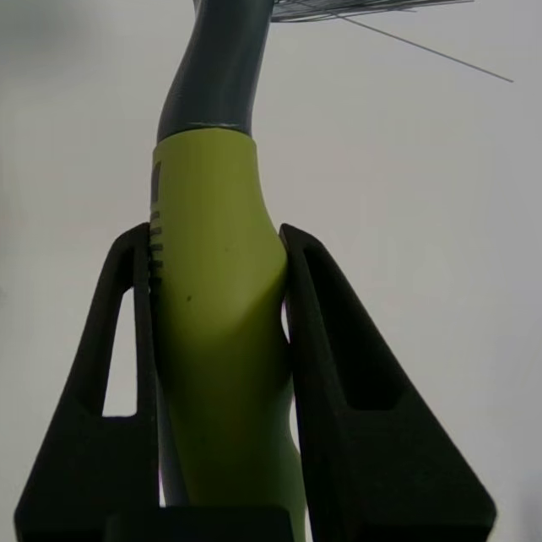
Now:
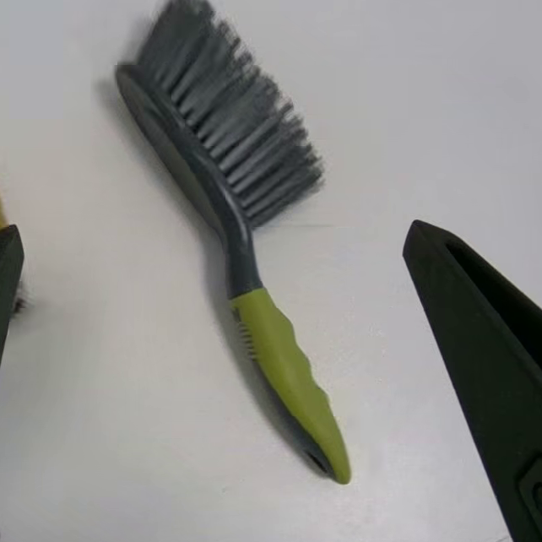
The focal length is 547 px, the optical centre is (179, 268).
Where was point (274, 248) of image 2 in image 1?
hidden
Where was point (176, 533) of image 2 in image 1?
out of view
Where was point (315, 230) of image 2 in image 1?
hidden
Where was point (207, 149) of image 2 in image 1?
hidden
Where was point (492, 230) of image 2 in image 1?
[446, 344]
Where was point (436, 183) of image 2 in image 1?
[414, 277]
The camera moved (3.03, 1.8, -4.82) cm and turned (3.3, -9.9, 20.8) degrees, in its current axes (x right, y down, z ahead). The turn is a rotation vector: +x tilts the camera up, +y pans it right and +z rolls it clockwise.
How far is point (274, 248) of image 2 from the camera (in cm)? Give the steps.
In image 1: hidden, so can't triangulate
Depth ≈ 35.3 cm
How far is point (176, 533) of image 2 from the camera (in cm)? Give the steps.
In image 1: out of view, so can't triangulate
Depth ≈ 29.9 cm
